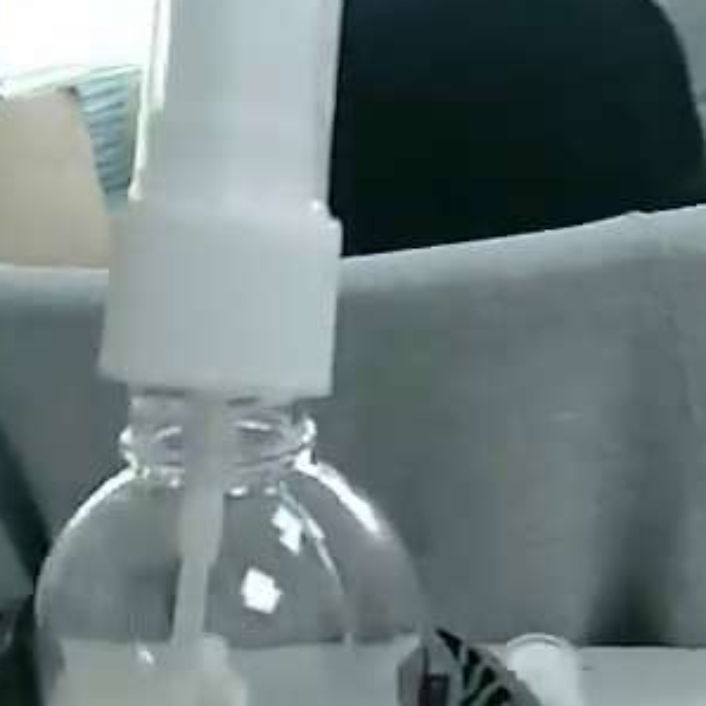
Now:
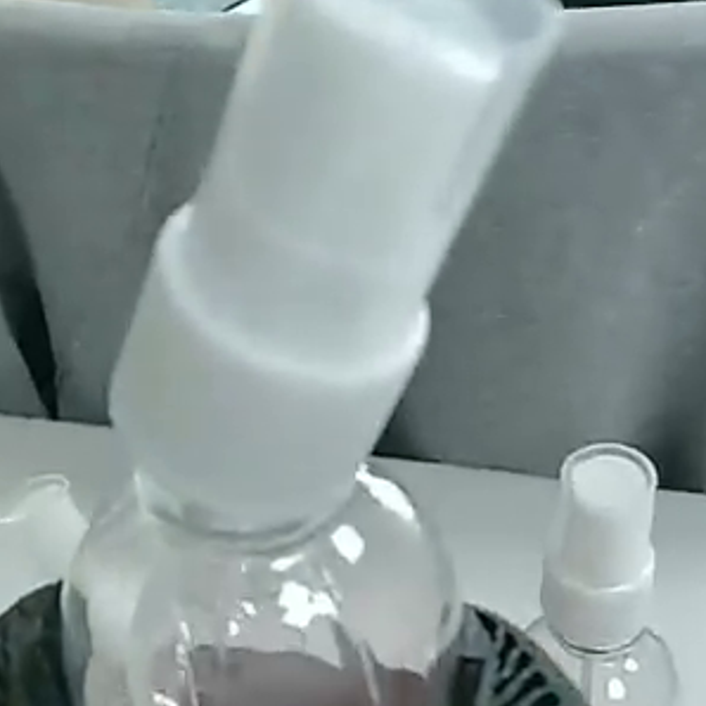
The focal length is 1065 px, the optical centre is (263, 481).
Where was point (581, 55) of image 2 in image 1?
[486, 283]
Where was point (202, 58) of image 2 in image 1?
hidden
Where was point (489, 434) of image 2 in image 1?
[456, 610]
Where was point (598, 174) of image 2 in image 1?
[515, 377]
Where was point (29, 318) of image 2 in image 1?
[28, 543]
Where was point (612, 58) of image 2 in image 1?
[512, 282]
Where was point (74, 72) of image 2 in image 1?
[56, 331]
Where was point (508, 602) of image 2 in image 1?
out of view
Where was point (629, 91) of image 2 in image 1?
[530, 308]
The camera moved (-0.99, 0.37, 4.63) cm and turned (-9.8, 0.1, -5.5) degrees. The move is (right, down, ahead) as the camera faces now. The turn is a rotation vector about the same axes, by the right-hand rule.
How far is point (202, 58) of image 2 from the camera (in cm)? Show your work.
In image 1: hidden, so can't triangulate
Depth by eye ≈ 43.9 cm
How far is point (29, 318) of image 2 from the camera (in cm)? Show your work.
In image 1: (28, 543)
Lens distortion: small
Corrected for the turn = (28, 543) rotated by (9.8, -0.1, 5.5) degrees = (28, 337)
Parallax in y = 337 - 318 = 19 px
Pixels from centre = 337 - 481 = -144 px
Depth = (focal length × move down - pixels from centre × move ahead) / parallax = (1065 × 0.37 - (-144) × 4.63) / 19 = (394.05 - (-666.72)) / 19 = 1060.77 / 19 = 55.8 cm
